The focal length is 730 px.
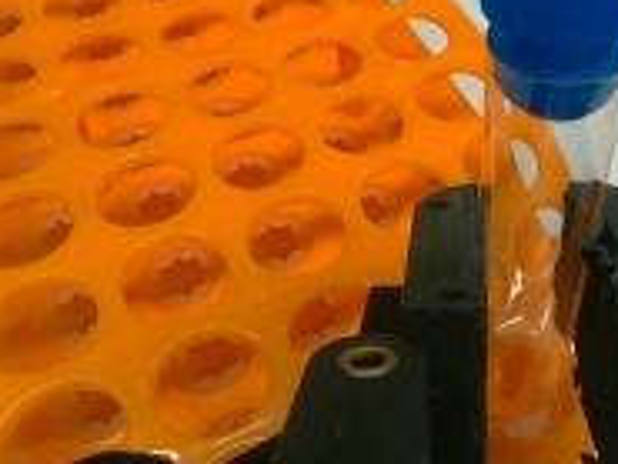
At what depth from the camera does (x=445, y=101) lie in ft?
0.526

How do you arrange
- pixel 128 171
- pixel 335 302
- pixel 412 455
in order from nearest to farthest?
pixel 412 455 → pixel 335 302 → pixel 128 171

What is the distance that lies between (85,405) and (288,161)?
6.0 cm

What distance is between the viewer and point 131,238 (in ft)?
0.469

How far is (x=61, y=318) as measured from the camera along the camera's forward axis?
0.446 feet

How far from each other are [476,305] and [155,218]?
89 millimetres

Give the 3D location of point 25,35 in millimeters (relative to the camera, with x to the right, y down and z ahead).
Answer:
(-64, -46, 185)

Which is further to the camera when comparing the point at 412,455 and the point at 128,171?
the point at 128,171

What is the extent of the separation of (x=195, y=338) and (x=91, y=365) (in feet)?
0.054

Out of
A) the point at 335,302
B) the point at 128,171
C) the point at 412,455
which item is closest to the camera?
the point at 412,455

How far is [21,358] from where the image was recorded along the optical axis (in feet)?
0.431

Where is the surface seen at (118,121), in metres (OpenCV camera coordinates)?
(-0.039, -0.023, 0.166)

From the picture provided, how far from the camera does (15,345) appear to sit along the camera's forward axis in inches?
5.25

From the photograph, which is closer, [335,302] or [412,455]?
[412,455]

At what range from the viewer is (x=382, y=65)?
167mm

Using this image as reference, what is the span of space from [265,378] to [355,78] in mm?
74

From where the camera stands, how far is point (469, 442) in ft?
0.259

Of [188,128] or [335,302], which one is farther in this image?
[188,128]

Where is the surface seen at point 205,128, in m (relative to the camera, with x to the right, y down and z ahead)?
(-0.021, -0.022, 0.160)

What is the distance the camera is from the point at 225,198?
0.147 meters

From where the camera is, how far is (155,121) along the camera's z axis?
0.538 feet

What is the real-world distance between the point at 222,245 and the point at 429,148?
0.046m

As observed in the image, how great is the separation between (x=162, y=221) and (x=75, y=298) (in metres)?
0.021
